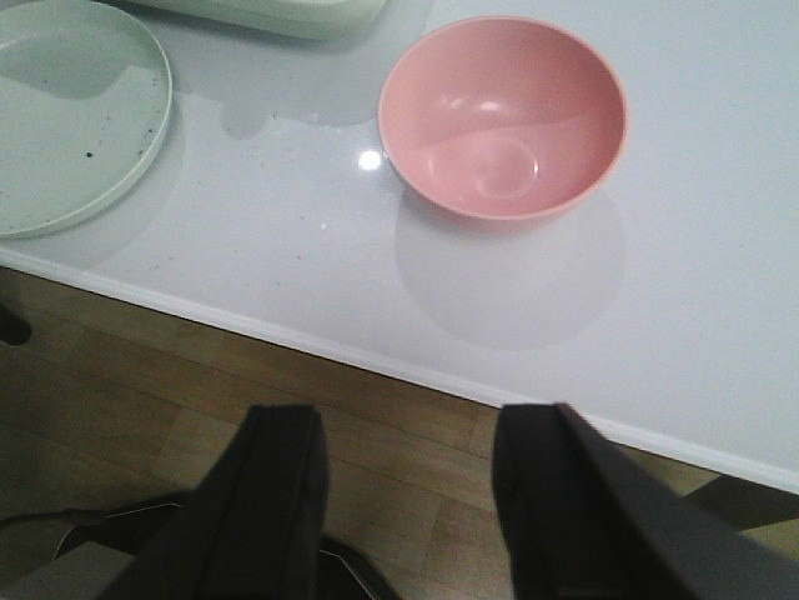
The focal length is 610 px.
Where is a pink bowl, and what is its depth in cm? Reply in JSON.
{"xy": [503, 118], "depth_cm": 38.9}
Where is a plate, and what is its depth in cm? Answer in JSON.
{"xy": [84, 69], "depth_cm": 42.3}
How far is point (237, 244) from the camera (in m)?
0.37
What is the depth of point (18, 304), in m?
1.22
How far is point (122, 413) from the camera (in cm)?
112.8
